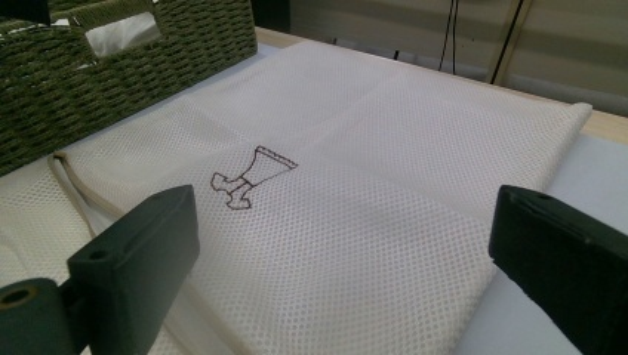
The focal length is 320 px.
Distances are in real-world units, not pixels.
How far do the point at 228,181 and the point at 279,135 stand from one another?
0.258ft

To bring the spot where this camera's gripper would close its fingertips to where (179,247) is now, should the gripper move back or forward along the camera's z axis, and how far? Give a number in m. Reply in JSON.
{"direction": "back", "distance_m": 0.032}

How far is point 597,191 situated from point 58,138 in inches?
20.27

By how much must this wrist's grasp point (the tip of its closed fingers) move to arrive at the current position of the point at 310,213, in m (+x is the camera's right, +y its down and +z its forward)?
(-0.011, 0.022, 0.143)

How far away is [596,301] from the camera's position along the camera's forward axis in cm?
6.2

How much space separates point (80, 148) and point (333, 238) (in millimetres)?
297

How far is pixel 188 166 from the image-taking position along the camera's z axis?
0.314 meters

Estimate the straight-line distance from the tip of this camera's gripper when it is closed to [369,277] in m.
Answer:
0.119

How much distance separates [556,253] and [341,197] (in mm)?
199

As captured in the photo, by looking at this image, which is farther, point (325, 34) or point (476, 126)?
point (325, 34)

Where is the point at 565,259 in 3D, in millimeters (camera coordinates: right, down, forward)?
(54, 18, 68)

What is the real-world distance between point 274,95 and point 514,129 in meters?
0.269

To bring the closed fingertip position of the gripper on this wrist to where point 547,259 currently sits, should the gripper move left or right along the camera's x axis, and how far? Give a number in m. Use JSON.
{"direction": "right", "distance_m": 0.045}

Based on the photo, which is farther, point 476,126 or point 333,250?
point 476,126

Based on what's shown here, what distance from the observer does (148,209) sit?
3.08 inches

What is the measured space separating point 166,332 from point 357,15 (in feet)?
5.388

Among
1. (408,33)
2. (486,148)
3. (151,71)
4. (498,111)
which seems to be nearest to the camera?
(486,148)

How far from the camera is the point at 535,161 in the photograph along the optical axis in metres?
0.283

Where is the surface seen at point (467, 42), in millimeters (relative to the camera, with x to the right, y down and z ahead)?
(658, -578, 1368)

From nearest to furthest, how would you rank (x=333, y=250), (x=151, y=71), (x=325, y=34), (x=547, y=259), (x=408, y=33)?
(x=547, y=259) → (x=333, y=250) → (x=151, y=71) → (x=408, y=33) → (x=325, y=34)

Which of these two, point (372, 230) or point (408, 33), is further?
point (408, 33)

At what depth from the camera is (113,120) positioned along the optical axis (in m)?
0.380

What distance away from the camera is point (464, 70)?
1.464 m

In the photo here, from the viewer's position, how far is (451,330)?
182 mm

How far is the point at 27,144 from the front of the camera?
325mm

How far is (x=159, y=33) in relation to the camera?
38.8 cm

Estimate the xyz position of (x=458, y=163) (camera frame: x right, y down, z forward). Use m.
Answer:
(0.132, -0.013, 0.293)
